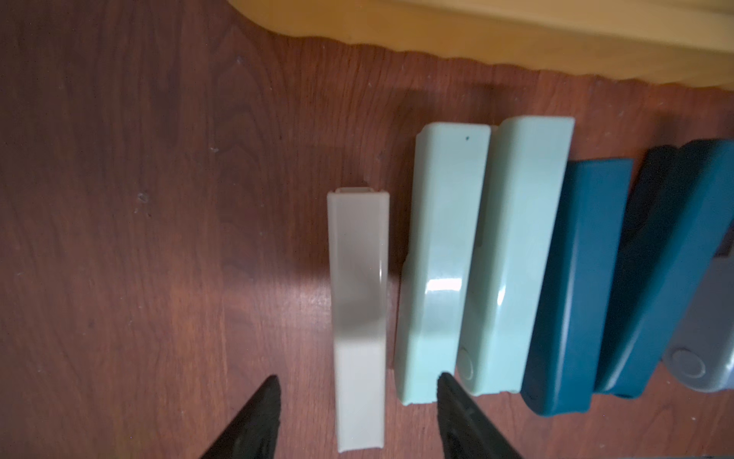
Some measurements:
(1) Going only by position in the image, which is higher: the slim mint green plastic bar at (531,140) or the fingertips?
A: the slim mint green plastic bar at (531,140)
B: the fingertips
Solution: A
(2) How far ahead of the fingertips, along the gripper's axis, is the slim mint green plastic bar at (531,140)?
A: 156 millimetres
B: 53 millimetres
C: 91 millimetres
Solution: B
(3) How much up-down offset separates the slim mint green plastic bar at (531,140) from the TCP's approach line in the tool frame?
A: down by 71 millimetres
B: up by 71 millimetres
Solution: B
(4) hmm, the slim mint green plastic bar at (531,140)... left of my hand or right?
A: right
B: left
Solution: A
